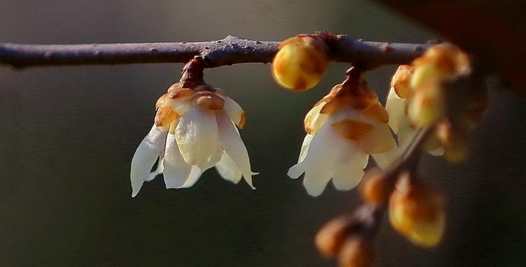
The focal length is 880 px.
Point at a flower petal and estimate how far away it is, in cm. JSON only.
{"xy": [234, 146], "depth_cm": 13.6}
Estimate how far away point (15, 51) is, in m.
0.134
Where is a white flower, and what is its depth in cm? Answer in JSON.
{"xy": [193, 139], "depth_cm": 13.2}
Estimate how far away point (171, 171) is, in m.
0.136
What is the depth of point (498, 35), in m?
0.079
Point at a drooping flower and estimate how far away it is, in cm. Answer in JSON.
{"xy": [343, 137], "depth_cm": 12.7}
